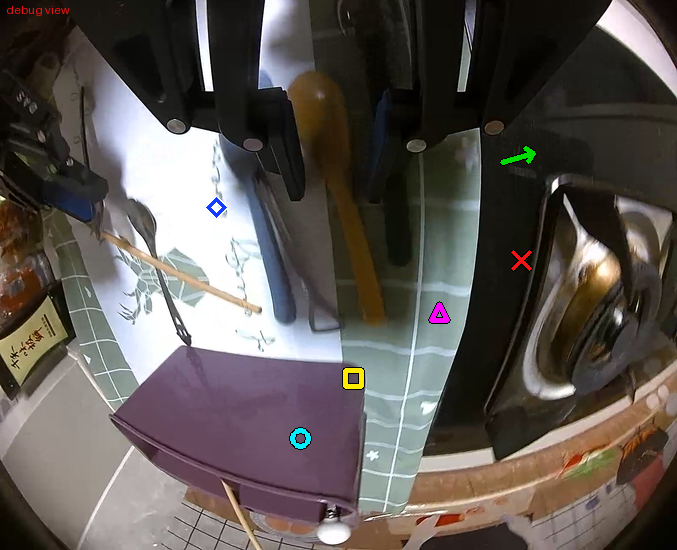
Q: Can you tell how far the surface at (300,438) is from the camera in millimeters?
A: Approximately 119 millimeters
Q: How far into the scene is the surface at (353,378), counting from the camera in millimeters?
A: Approximately 167 millimeters
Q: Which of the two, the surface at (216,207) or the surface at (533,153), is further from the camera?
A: The surface at (216,207)
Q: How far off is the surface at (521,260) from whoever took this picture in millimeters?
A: Approximately 124 millimeters
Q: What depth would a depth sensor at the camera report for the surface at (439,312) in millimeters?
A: Approximately 143 millimeters
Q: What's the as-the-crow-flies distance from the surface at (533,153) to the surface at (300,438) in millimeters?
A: Approximately 199 millimeters
